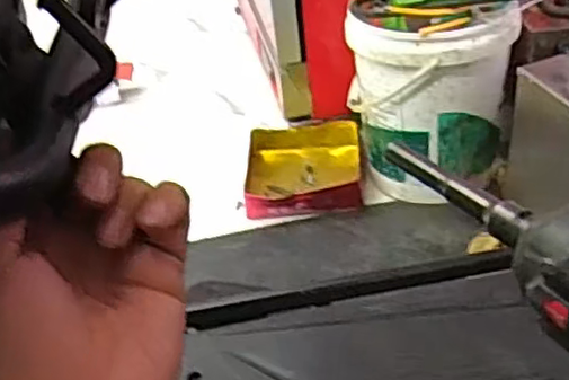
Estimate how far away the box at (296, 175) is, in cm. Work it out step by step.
Edge pixels: (246, 170), (361, 170)
True span ≈ 24.6 cm
Span in the image = 361 − 246 = 115 px
Focal length ≈ 730 px
Distance from the camera = focal length × true span ÷ span in the image = 730 × 24.6 ÷ 115 = 156.2 cm
